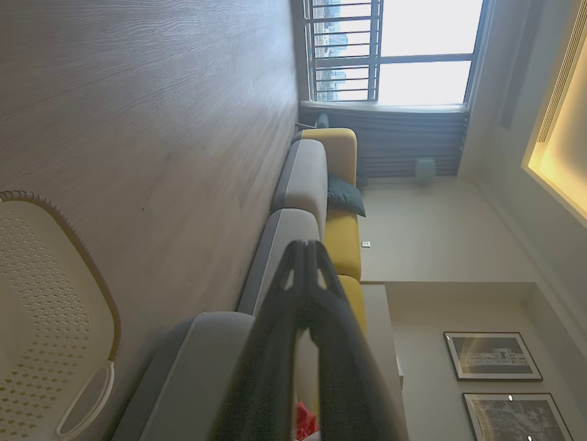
From the viewpoint of this photo, pixel column 247, row 280 is 1.59 metres away.
The estimated distance from pixel column 209, row 346 to the yellow backrest at column 332, row 151 is 2.50 metres.
Of the yellow backrest at column 332, row 151 and pixel column 227, row 135, the camera is closer to pixel column 227, row 135.
